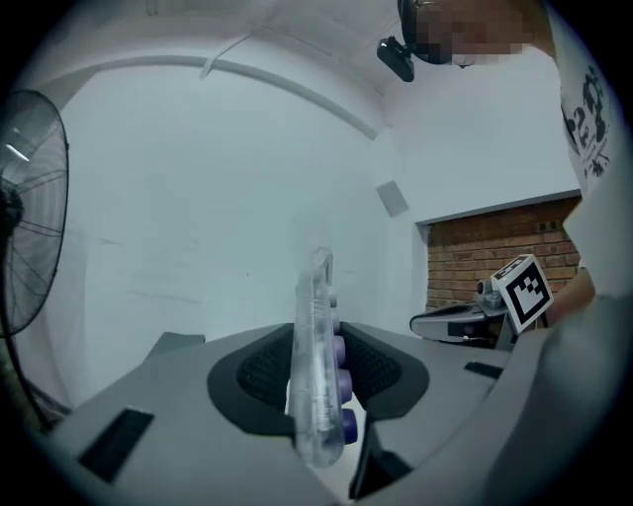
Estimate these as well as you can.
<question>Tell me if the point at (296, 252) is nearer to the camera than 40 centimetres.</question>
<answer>no</answer>
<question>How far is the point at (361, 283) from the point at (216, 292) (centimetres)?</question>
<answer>70.1 centimetres</answer>
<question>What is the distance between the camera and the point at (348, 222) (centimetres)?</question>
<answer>79.5 centimetres</answer>
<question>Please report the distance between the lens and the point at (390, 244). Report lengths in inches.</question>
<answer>38.4 inches</answer>
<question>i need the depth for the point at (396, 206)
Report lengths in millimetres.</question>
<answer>933 millimetres</answer>
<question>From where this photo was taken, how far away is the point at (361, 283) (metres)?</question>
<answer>0.811 metres</answer>
